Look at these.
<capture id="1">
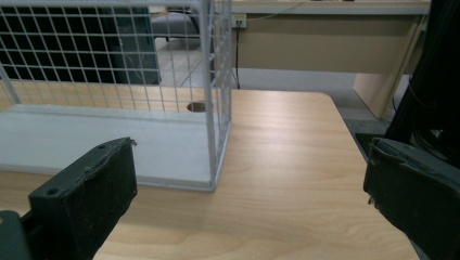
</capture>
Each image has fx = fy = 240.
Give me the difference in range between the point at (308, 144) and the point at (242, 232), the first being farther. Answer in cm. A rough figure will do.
11
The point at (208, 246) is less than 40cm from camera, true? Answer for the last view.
Yes.
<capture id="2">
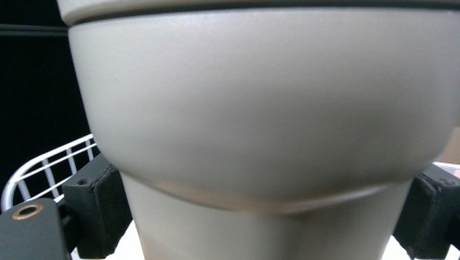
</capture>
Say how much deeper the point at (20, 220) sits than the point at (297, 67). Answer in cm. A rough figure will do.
2
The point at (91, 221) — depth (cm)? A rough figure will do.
7
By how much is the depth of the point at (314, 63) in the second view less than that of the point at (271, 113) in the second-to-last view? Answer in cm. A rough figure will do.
38
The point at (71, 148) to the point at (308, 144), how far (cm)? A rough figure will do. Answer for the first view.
33
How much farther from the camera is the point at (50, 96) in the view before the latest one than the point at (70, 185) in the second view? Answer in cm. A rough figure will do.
42
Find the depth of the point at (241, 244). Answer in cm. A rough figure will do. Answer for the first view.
21
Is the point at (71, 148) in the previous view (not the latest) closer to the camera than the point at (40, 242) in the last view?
No.
